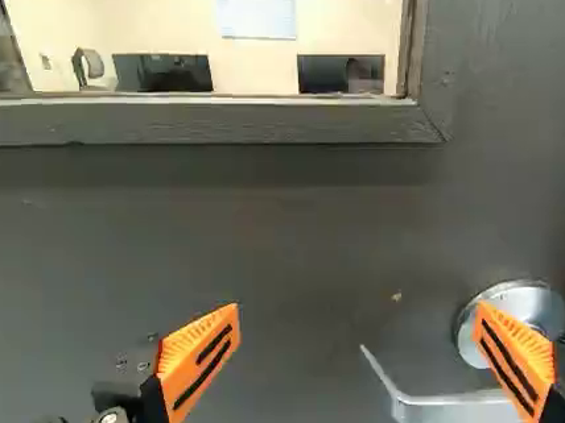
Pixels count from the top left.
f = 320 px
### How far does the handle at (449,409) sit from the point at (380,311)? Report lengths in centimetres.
about 7.7 cm

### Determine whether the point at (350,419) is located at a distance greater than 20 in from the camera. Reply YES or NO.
NO

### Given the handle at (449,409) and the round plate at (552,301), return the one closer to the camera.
the handle

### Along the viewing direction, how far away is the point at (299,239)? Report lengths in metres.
about 0.206 m

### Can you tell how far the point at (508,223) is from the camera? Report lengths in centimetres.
about 18.1 cm

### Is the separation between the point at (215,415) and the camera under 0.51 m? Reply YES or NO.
YES

